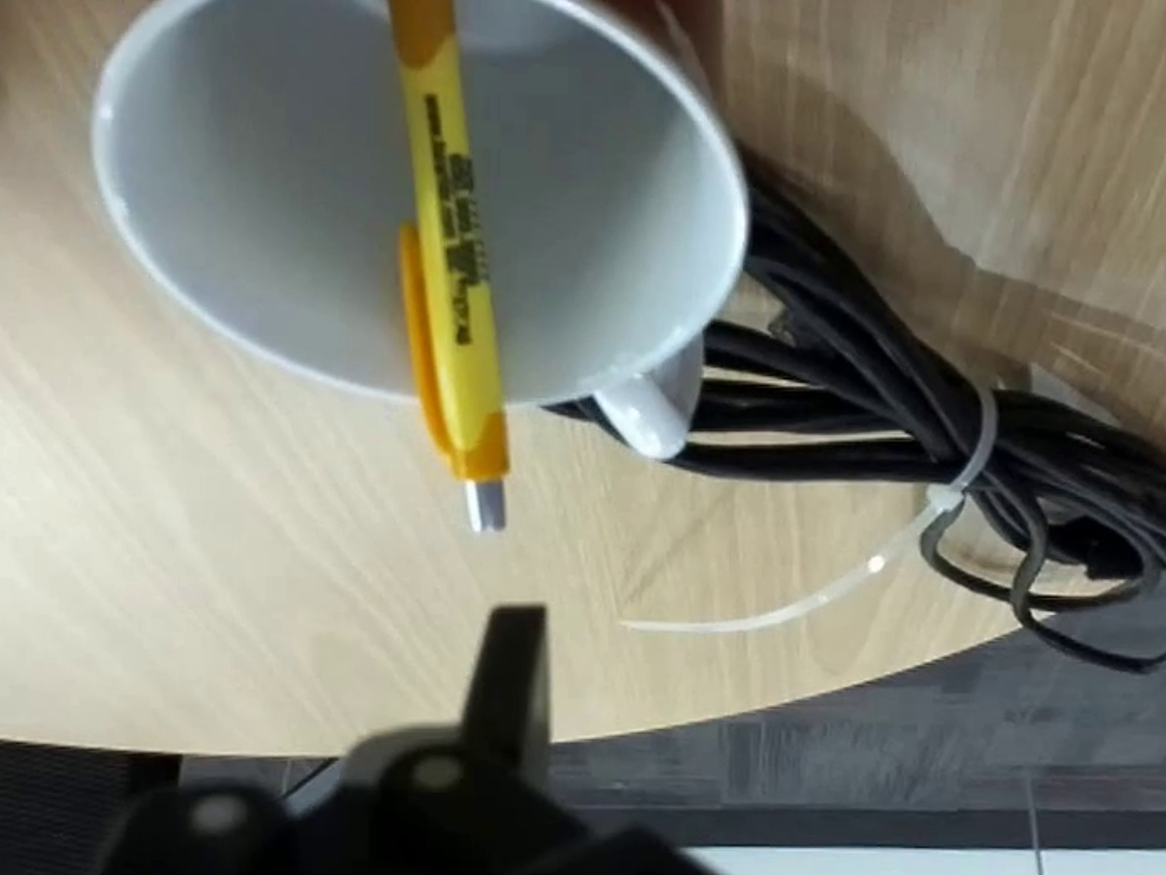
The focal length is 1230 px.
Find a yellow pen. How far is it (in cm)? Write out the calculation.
Pixel: (452, 225)
Edges: (401, 254), (483, 244)
Size in the image = sqrt((483 - 401)^2 + (254 - 244)^2) = 83 px
Actual size ≈ 1.4 cm
Distance = focal length * actual size / size in the image = 1230 * 1.4 / 83 = 20.7 cm
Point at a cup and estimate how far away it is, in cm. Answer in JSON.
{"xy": [274, 190], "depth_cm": 20.1}
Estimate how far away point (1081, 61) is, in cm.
26.1
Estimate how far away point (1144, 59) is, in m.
0.261
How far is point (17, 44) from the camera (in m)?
0.268
